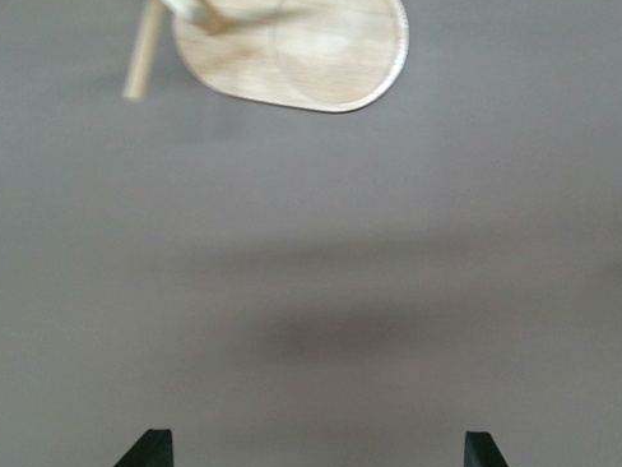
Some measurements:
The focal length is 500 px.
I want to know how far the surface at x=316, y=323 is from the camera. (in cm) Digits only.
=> 52.6
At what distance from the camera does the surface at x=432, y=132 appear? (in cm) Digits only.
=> 48.4
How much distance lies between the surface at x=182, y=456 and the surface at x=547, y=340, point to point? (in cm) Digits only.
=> 42.9
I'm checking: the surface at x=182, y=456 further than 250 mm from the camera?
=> yes
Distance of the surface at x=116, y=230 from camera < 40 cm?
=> no
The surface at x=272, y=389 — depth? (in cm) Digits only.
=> 54.3
